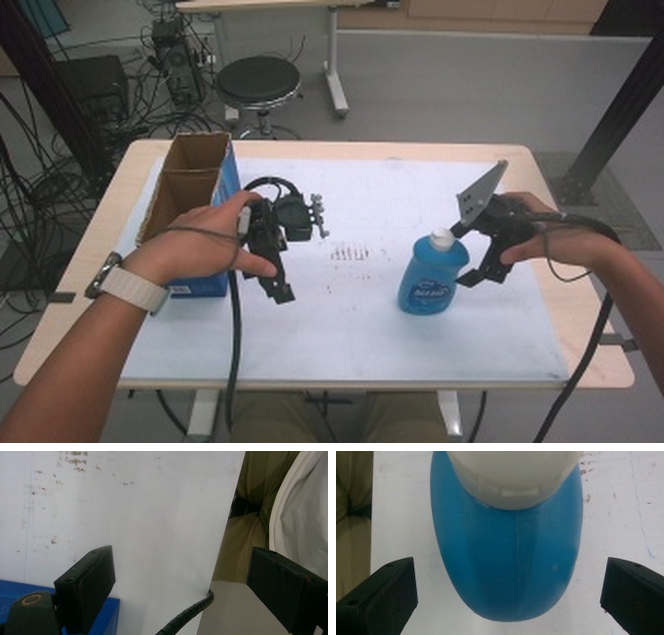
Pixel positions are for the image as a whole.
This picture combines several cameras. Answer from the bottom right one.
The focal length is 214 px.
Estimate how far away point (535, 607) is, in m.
0.076
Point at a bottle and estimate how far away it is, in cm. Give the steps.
Position in the image: (511, 558)
Edge pixels: (435, 529), (581, 529)
Size in the image = 581 - 435 = 146 px
Physical size ~ 4.4 cm
Depth = focal length * physical size / size in the image = 214 * 4.4 / 146 = 6.4 cm
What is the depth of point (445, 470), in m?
0.062
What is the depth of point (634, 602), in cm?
7.8
